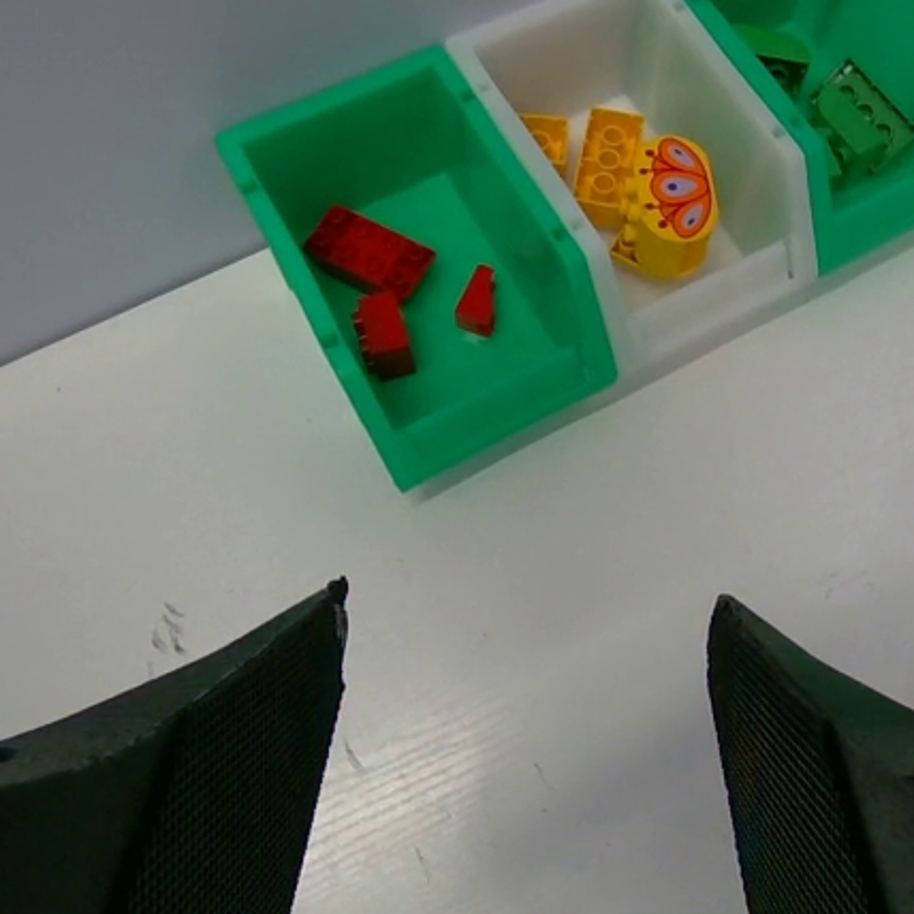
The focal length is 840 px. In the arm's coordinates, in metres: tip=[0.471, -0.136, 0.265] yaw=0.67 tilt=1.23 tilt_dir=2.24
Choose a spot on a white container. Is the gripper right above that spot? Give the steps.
White container: at (581, 52)
Spot straight below the gripper: (536, 731)
Offset right in the image ≈ 0.016 m
Offset up in the image ≈ 0.351 m
Image right, in the arm's axes = (cos(yaw), sin(yaw)) = (cos(0.67), sin(0.67)) = (0.784, 0.621)
Image up, in the arm's axes = (-sin(yaw), cos(yaw)) = (-0.621, 0.784)
Move = offset right · image right + offset up · image up = 0.016 · (0.784, 0.621) + 0.351 · (-0.621, 0.784) = (-0.205, 0.285) m
Target = tip + move = (0.471, -0.136) + (-0.205, 0.285) = (0.266, 0.149) m
Distance to move = √((-0.205)² + 0.285²) = 0.351 m
Lined up (within 0.02 m)? 0.351 ≥ 0.02, so no
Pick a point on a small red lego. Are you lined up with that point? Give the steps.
Small red lego: at (477, 310)
Spot straight below the gripper: (536, 731)
Offset right in the image ≈ -0.036 m
Offset up in the image ≈ 0.208 m
Image right, in the arm's axes = (cos(yaw), sin(yaw)) = (cos(0.67), sin(0.67)) = (0.784, 0.621)
Image up, in the arm's axes = (-sin(yaw), cos(yaw)) = (-0.621, 0.784)
Move = offset right · image right + offset up · image up = -0.036 · (0.784, 0.621) + 0.208 · (-0.621, 0.784) = (-0.157, 0.141) m
Target = tip + move = (0.471, -0.136) + (-0.157, 0.141) = (0.314, 0.005) m
Distance to move = √((-0.157)² + 0.141²) = 0.211 m
Lined up (within 0.02 m)? 0.211 ≥ 0.02, so no
